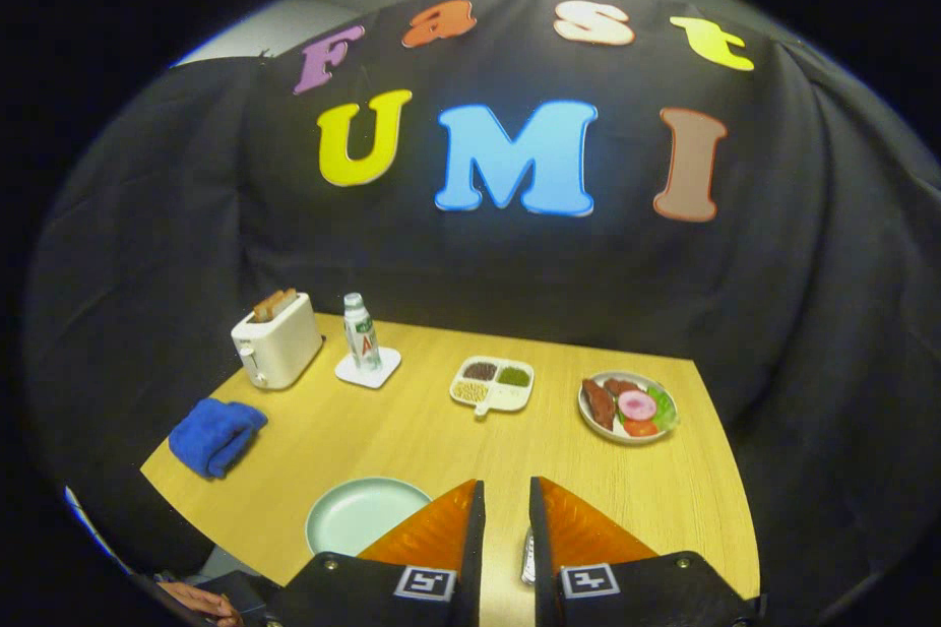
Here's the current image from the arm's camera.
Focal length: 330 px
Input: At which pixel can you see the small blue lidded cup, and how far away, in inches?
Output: not found
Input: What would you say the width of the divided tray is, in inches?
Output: 6.4
